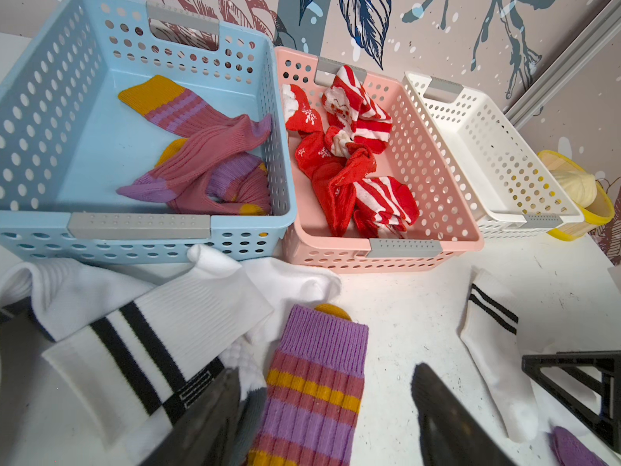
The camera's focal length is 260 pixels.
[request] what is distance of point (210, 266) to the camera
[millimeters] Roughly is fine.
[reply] About 230 mm.
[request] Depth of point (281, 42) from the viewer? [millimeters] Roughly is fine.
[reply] About 448 mm.
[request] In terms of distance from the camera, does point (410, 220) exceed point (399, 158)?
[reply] No.
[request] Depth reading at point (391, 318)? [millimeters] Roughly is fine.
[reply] About 287 mm.
